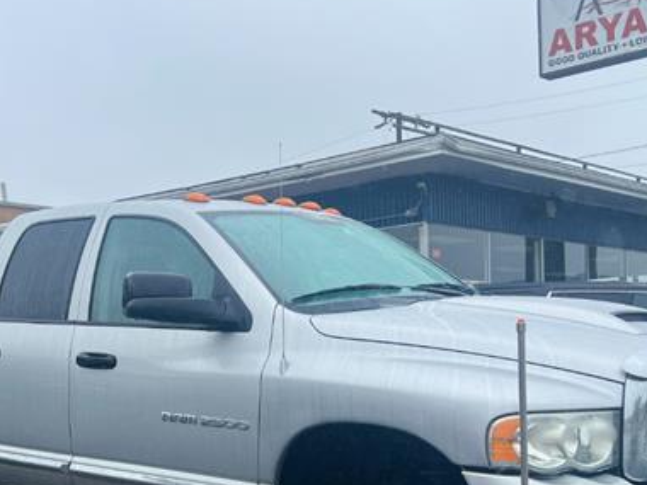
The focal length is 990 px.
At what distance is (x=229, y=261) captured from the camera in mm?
4184

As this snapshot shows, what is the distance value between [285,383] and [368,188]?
1244cm

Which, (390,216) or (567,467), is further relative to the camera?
(390,216)

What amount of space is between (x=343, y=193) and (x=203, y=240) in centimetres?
1206

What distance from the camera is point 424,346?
11.6ft

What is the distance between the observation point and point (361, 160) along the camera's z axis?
1404 cm

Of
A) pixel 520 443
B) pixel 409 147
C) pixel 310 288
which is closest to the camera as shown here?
pixel 520 443

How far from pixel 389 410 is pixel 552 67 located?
15992 mm

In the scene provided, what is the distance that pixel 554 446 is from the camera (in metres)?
3.24

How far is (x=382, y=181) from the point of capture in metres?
15.8

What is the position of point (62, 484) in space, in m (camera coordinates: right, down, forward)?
(-1.23, 1.13, 4.50)

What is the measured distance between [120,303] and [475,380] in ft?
6.25

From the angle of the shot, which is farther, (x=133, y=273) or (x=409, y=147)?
(x=409, y=147)

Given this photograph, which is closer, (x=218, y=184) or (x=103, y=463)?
(x=103, y=463)

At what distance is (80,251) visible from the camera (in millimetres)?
4834

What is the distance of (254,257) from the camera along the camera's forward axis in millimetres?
4234

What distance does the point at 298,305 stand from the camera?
13.1 feet

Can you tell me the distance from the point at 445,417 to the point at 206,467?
44.3 inches

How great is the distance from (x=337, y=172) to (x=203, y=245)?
33.8 feet

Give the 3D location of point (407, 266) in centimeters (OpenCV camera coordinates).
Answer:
(41, 12, 486)

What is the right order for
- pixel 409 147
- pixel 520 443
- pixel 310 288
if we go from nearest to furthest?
pixel 520 443 → pixel 310 288 → pixel 409 147

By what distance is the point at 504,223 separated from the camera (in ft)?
57.2

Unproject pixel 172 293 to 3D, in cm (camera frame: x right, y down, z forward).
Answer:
(-59, 20, 387)
